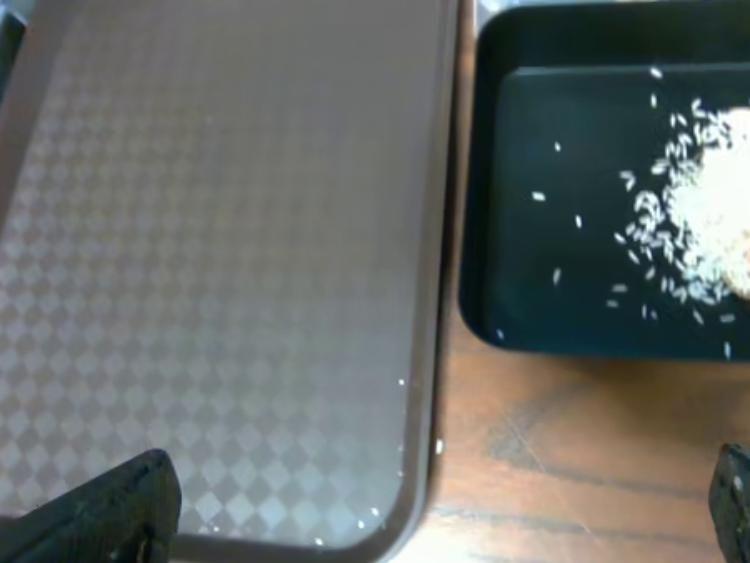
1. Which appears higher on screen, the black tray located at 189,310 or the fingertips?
The black tray located at 189,310 is higher in the picture.
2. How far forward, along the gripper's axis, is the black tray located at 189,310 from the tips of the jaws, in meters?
Estimated 0.207 m.
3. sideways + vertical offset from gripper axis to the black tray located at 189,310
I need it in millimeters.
You'd move 142 mm to the left and 65 mm down.
